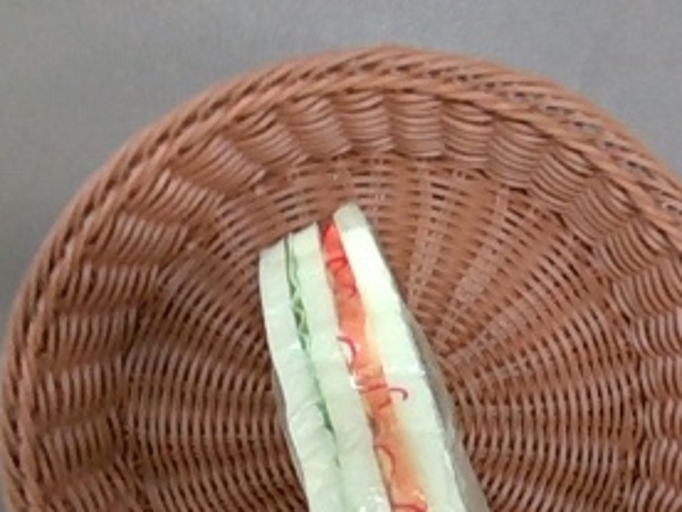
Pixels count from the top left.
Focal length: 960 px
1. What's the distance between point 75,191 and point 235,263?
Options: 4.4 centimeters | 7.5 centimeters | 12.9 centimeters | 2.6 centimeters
7.5 centimeters
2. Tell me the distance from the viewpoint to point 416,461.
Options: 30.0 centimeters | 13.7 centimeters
30.0 centimeters
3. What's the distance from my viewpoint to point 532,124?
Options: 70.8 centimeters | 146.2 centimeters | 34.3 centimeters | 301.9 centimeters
34.3 centimeters
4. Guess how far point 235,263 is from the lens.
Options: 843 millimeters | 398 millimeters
398 millimeters
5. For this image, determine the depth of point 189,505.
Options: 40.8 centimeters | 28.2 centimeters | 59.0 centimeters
40.8 centimeters
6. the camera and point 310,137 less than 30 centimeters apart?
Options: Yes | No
No
